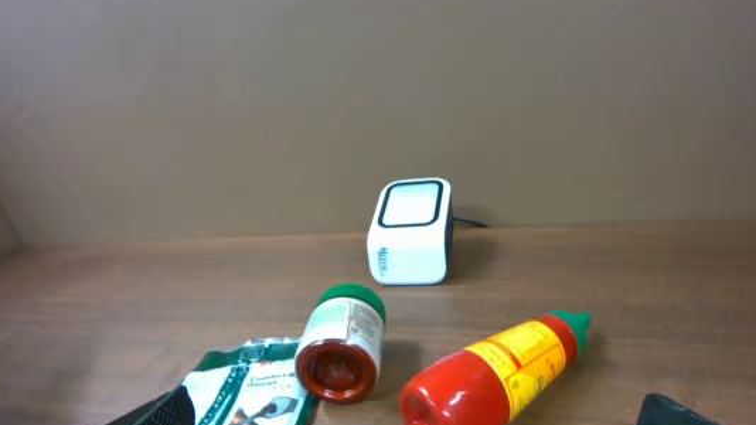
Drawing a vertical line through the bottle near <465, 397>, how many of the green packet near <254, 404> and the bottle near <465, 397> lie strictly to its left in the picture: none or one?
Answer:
One.
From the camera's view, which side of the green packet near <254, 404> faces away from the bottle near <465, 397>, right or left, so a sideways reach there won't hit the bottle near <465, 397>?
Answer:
Left.
